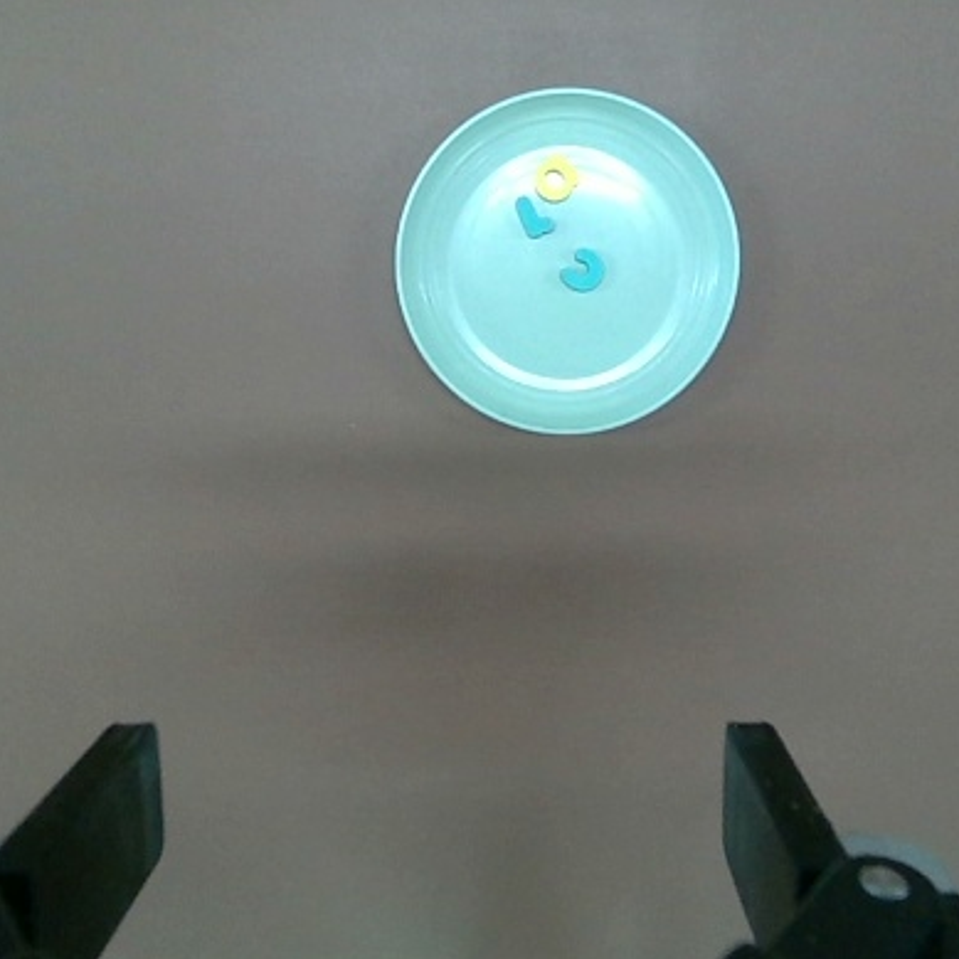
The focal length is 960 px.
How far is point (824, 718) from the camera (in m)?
0.614
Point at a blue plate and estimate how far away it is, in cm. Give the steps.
Position in the image: (565, 255)
Endpoints: (568, 89), (568, 432)
Size in the image = 432 - 89 = 343 px
True size ~ 19.6 cm
Depth = focal length * true size / size in the image = 960 * 19.6 / 343 = 54.9 cm
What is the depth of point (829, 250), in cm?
57.0
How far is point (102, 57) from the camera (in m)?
0.555
